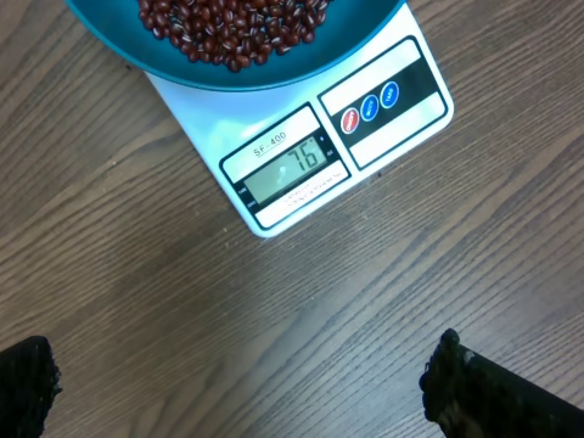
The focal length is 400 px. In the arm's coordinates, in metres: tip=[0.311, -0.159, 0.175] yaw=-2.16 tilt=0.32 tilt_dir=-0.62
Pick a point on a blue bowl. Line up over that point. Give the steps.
Blue bowl: pixel (359, 17)
Going straight down, the gripper lands at: (244, 231)
Offset right in the picture ≈ 0.054 m
Offset up in the picture ≈ 0.118 m
Picture right, in the arm's axes = (cos(yaw), sin(yaw)) = (cos(-2.16), sin(-2.16)) = (-0.556, -0.831)
Picture up, in the arm's axes = (-sin(yaw), cos(yaw)) = (0.831, -0.556)
Move = offset right * picture right + offset up * picture up = 0.054 * (-0.556, -0.831) + 0.118 * (0.831, -0.556) = (0.068, -0.110) m
New position = tip + move = (0.311, -0.159) + (0.068, -0.110) = (0.379, -0.269) m
Length of the move = sqrt(0.068^2 + (-0.110)^2) = 0.129 m
Already lined up (within 0.02 m)? 0.129 >= 0.02, so no
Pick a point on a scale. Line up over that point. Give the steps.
Scale: pixel (293, 140)
Going straight down, the gripper lands at: (244, 231)
Offset right in the picture ≈ 0.030 m
Offset up in the picture ≈ 0.062 m
Picture right, in the arm's axes = (cos(yaw), sin(yaw)) = (cos(-2.16), sin(-2.16)) = (-0.556, -0.831)
Picture up, in the arm's axes = (-sin(yaw), cos(yaw)) = (0.831, -0.556)
Move = offset right * picture right + offset up * picture up = 0.030 * (-0.556, -0.831) + 0.062 * (0.831, -0.556) = (0.035, -0.059) m
New position = tip + move = (0.311, -0.159) + (0.035, -0.059) = (0.346, -0.218) m
Length of the move = sqrt(0.035^2 + (-0.059)^2) = 0.069 m
Already lined up (within 0.02 m)? 0.069 >= 0.02, so no
